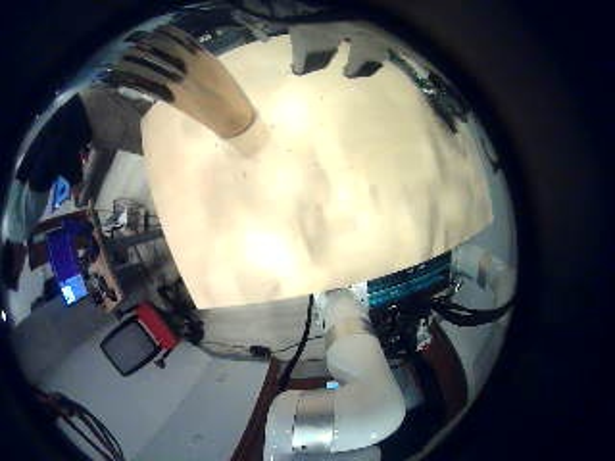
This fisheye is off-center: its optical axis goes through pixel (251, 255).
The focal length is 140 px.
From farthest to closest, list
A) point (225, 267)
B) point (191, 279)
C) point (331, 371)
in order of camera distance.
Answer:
point (191, 279), point (225, 267), point (331, 371)

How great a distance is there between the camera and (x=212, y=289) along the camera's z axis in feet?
1.305

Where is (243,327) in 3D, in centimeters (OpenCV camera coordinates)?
(-11.2, 76.1, 141.6)

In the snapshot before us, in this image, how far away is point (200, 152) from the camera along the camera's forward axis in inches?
11.35

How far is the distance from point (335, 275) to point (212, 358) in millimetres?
2049

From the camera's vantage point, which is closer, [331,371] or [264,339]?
[331,371]

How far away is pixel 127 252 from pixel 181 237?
201.5cm

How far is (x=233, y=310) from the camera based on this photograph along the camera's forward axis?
1.382 m

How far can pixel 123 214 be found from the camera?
3.832 ft

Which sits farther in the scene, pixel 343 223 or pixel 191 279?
pixel 191 279

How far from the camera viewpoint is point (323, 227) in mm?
260

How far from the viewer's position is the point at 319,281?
293 millimetres

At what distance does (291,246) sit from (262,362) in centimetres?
169.9

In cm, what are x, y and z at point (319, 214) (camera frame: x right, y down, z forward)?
(12.7, -8.0, 25.5)

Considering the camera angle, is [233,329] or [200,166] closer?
[200,166]

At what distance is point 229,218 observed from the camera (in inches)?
12.44

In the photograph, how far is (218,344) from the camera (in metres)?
1.643

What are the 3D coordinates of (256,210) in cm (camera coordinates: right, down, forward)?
(0.6, -9.5, 29.2)

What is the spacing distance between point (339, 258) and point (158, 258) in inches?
72.49

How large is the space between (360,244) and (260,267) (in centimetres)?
21.9

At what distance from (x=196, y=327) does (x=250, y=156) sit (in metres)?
1.822

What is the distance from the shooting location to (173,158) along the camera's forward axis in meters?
0.314

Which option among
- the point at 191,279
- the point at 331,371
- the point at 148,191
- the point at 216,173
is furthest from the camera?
the point at 148,191
